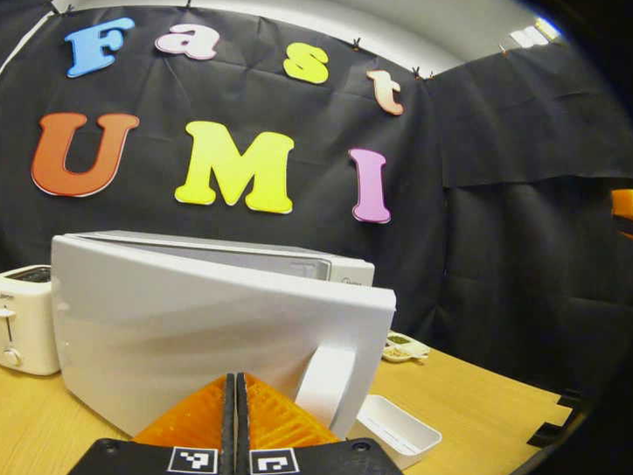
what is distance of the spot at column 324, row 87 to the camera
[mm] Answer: about 969 mm
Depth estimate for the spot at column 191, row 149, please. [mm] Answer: about 721 mm
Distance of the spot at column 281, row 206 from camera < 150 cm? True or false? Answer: true
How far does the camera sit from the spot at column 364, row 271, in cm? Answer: about 37.6 cm
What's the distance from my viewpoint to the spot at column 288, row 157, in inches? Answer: about 34.2 in
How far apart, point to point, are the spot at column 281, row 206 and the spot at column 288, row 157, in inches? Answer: about 7.4 in
